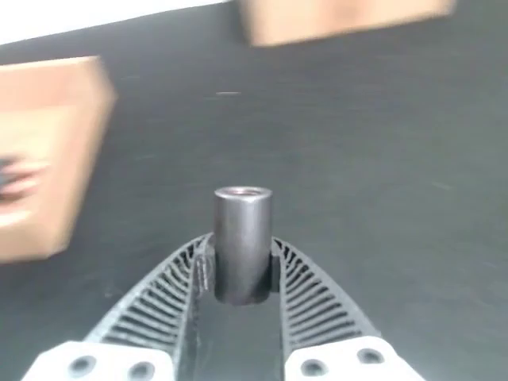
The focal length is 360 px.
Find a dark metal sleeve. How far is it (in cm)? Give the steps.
Location: (242, 242)
Endpoints: (214, 246), (271, 246)
Span in the image = 271 - 214 = 57 px
True span: about 2.0 cm
Distance = focal length * true span / span in the image = 360 * 2.0 / 57 = 12.6 cm
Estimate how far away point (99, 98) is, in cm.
32.6
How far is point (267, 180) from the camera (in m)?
0.260
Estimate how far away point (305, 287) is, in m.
0.104
